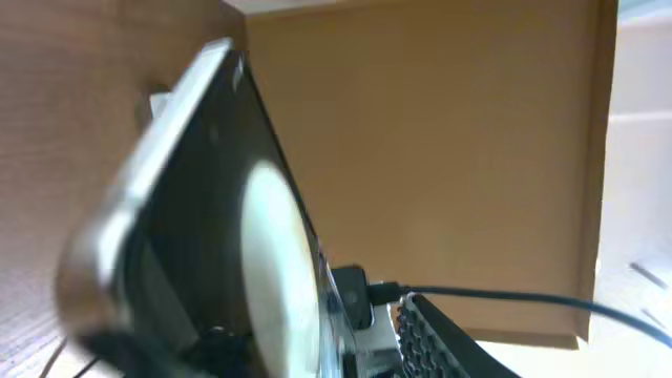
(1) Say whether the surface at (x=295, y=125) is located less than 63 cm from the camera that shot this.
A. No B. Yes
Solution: A
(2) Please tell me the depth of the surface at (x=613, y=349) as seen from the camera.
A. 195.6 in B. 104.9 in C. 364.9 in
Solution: B
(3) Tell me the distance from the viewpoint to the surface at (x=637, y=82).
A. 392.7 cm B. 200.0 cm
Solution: B
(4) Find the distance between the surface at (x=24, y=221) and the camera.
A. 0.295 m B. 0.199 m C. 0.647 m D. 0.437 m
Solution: A
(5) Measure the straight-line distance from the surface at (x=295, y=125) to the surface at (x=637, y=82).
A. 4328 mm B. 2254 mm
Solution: B
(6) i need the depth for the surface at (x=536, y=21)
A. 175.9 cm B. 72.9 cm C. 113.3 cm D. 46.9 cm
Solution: B
